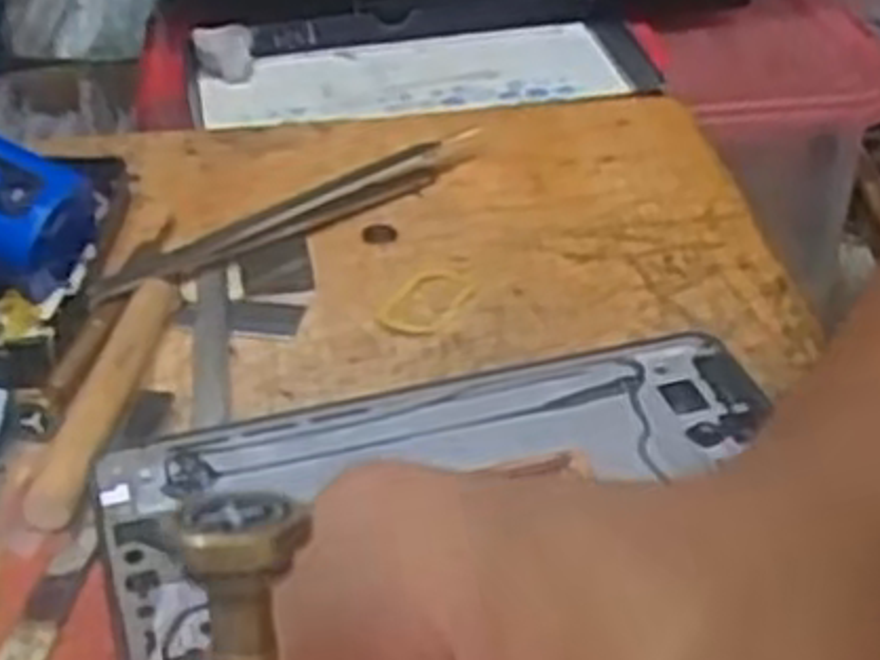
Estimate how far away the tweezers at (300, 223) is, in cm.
43.5
